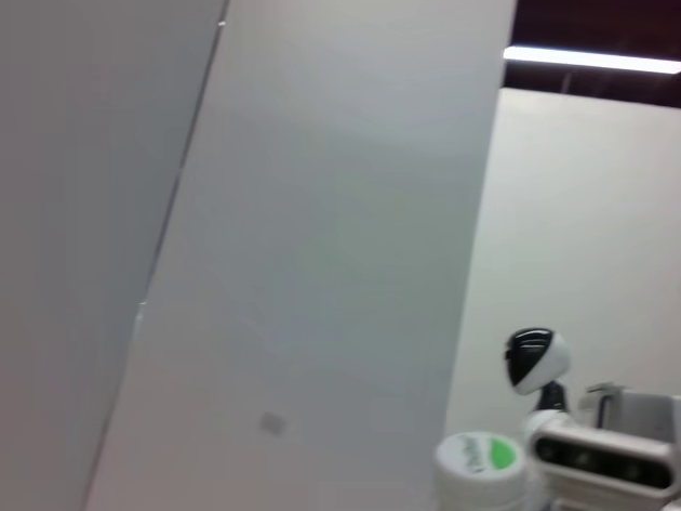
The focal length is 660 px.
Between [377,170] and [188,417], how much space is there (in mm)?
395

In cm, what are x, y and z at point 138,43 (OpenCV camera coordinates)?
(-22.2, -23.4, 73.3)

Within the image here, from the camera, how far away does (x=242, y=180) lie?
883 mm

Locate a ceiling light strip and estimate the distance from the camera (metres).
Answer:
[597, 60], 3.691 metres

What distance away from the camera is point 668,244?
9.087 feet

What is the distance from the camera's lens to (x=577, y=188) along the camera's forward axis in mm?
2854

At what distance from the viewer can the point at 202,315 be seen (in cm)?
83.4

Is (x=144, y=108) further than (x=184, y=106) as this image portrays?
No

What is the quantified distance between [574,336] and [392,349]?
206.2 cm

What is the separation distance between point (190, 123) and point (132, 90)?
0.17 m

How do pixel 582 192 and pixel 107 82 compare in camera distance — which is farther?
pixel 582 192

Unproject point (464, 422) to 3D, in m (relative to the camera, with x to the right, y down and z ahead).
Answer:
(0.483, 0.654, 2.587)

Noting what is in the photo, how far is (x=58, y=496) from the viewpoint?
0.73 metres

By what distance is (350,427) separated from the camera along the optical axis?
78.8 centimetres

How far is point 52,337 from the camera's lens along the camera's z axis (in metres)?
0.66

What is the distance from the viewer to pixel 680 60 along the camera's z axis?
3577mm

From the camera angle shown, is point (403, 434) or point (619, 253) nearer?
point (403, 434)

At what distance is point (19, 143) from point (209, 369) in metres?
0.36
